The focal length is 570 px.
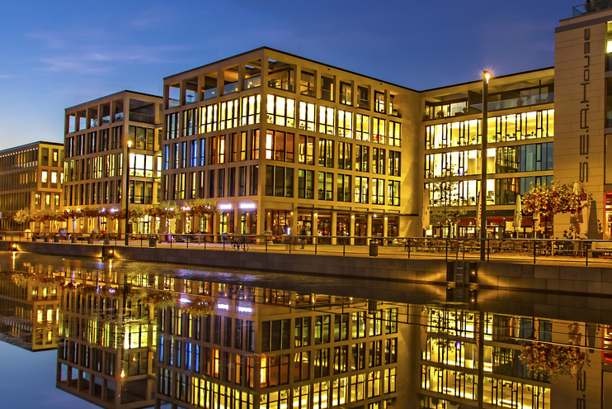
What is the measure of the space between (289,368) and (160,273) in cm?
2447

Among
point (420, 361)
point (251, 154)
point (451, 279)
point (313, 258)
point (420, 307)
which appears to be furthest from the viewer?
point (251, 154)

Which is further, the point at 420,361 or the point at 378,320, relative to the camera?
the point at 378,320

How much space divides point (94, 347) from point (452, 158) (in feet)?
183

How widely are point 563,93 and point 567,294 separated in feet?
69.6

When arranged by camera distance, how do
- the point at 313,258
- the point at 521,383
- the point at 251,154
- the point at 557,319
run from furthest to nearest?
the point at 251,154, the point at 313,258, the point at 557,319, the point at 521,383

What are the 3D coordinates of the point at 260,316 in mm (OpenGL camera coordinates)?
(-971, -2661, -14044)

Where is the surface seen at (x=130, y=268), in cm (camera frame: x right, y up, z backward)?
(-952, -376, -3562)

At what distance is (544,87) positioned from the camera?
55.2 m

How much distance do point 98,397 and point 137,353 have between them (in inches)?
97.6

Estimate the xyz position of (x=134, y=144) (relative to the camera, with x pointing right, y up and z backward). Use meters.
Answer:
(-21.84, 7.90, -84.66)

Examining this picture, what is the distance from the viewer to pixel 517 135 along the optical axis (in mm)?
54267

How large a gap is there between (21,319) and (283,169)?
152 feet

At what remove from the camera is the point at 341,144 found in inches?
2547

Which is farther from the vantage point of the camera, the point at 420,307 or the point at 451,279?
the point at 451,279

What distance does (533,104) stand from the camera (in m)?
52.7

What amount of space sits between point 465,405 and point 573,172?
104 ft

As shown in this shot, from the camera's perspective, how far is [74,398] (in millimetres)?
7441

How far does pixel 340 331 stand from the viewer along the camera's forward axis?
11.4 meters

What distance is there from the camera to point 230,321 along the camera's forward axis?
13.1 m

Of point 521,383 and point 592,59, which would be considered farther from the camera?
point 592,59

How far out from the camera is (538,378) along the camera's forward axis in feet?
23.5

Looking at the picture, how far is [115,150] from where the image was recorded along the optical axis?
281ft
